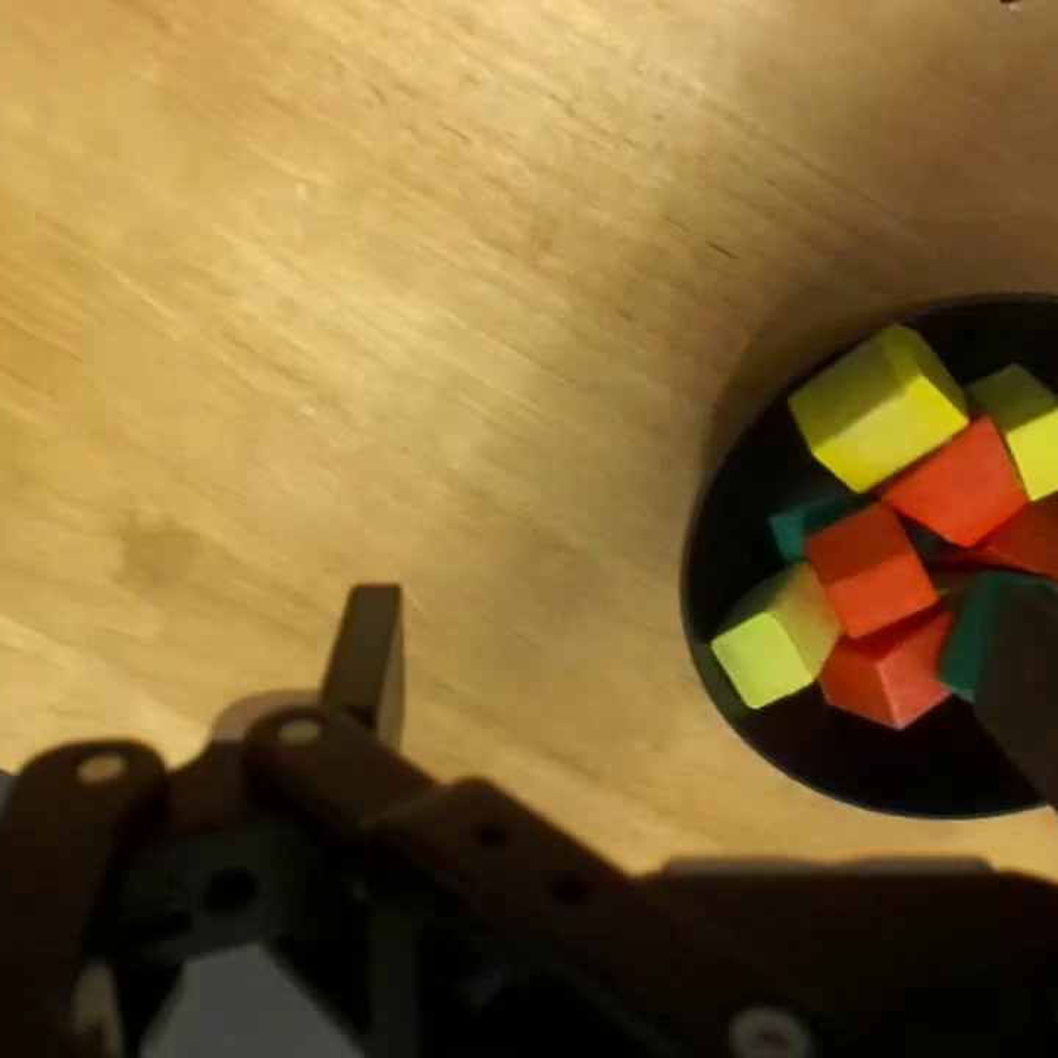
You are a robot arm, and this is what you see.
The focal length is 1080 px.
- Sliding the camera sideways to centre the yellow block located at (880,409), which way should it move, right or left?
= right
- If you kept only the pixel columns with index below width / 2, would the yellow-green block located at (1017,401) still be visible?
= no
- Tapping the red block located at (861,556) on its left edge sends it which way, away from the centre or toward the centre of the image?
= away from the centre
